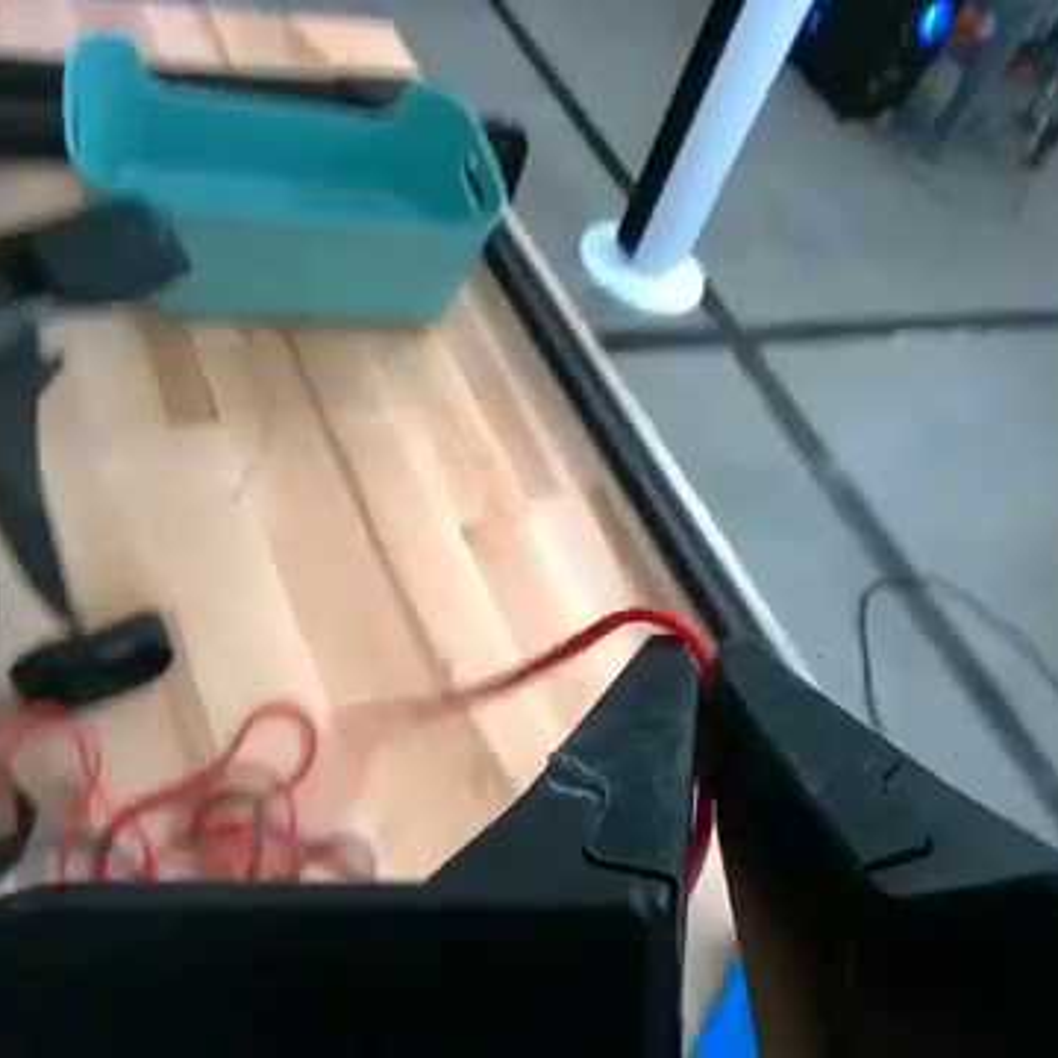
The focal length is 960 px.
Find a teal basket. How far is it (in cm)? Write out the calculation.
Position in the image: (292, 224)
Opposite edges: (74, 162), (488, 230)
Span in pixels = √((488 - 74)² + (230 - 162)²) = 420 px
Physical span ≈ 20.6 cm
Depth = focal length · physical span / span in pixels = 960 · 20.6 / 420 = 47.1 cm
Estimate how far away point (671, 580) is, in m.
0.485
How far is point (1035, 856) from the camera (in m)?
0.061
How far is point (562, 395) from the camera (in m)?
0.543
